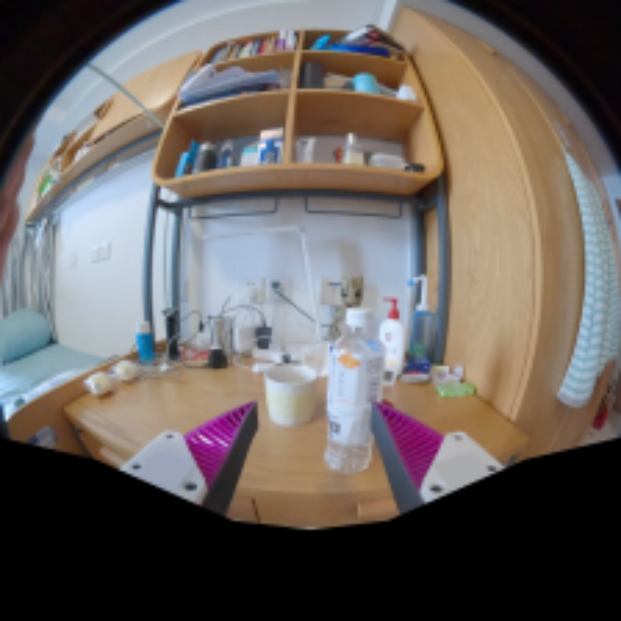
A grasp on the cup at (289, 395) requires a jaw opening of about 8 cm.
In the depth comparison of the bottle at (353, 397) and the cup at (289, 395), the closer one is the bottle.
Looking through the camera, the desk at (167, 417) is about 35 cm away.
